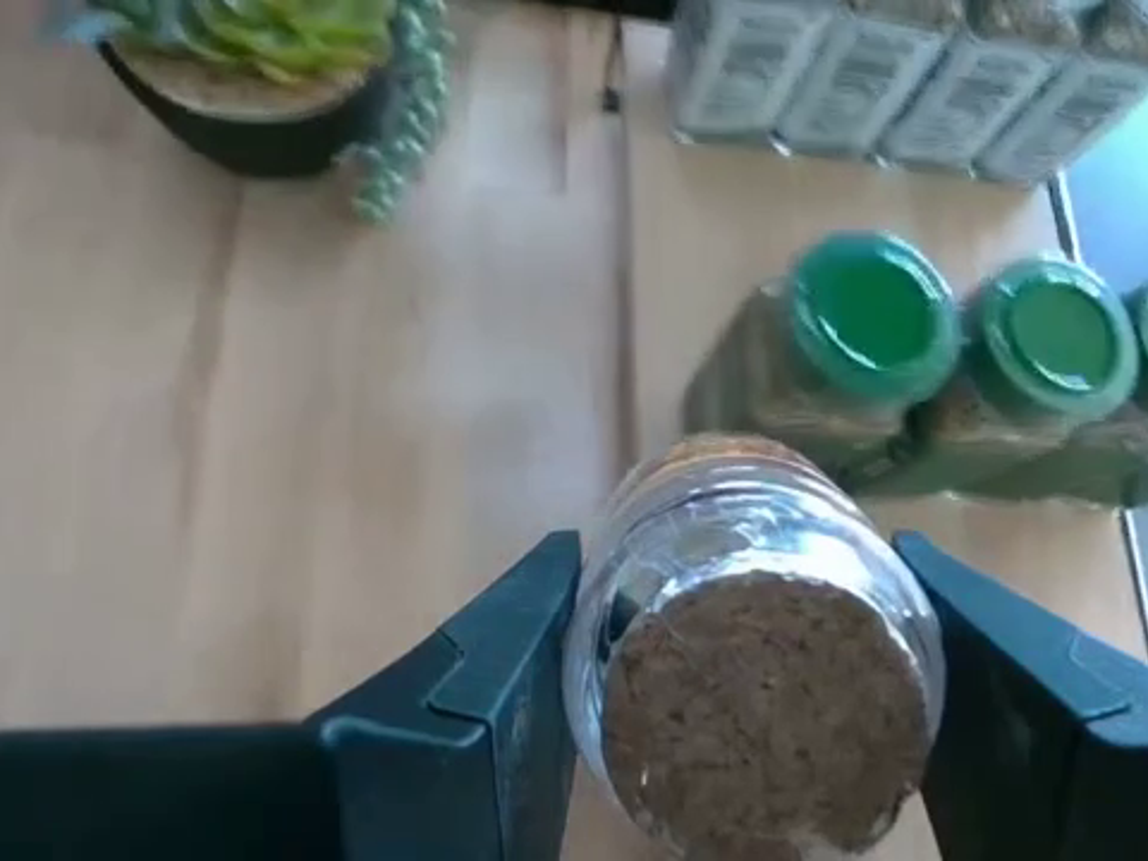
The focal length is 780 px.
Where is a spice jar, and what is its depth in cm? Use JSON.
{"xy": [754, 680], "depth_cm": 6.8}
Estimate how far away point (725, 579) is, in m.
0.068
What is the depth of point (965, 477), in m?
0.243
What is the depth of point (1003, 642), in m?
0.072
